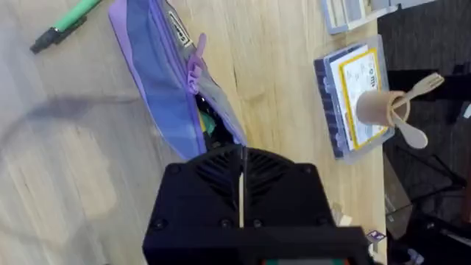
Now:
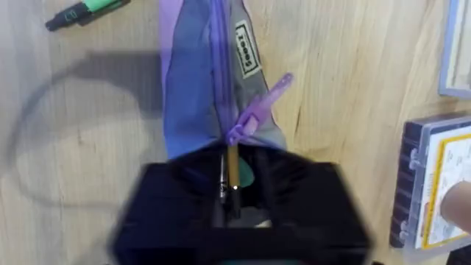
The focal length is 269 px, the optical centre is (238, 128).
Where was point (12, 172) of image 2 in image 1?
[32, 168]
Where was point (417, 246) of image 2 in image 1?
[351, 148]
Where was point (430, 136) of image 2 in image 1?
[330, 64]
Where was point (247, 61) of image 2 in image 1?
[182, 37]
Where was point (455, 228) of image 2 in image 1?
[373, 126]
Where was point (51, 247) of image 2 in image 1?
[78, 222]
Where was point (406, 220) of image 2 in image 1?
[337, 132]
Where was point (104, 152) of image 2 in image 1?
[98, 135]
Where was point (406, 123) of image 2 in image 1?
[314, 61]
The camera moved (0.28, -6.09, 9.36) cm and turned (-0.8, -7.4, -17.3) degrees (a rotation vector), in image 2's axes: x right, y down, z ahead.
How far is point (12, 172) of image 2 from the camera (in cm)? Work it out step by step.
Same point in image 1: (32, 168)
Lens distortion: small
Without the rotation = (32, 168) rotated by (0.8, 7.4, 17.3) degrees = (80, 108)
Shift in x = 80 - 12 = 68 px
Pixels from centre = 80 - 238 = -158 px
Depth = (focal length · move right - pixels from centre · move ahead) / shift = (269 · 0.28 - (-158) · 9.36) / 68 = (75.32 - (-1478.88)) / 68 = 1554.2 / 68 = 22.9 cm
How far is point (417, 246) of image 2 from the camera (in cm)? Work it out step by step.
Same point in image 1: (351, 148)
Lens distortion: small
Without the rotation = (351, 148) rotated by (0.8, 7.4, 17.3) degrees = (382, 186)
Shift in y = 186 - 246 = -60 px
Pixels from centre = 186 - 128 = 58 px
Depth = (focal length · move down - pixels from centre · move ahead) / shift = (269 · (-6.09) - 58 · 9.36) / (-60) = (-1638.21 - 542.88) / (-60) = -2181.09 / (-60) = 36.4 cm
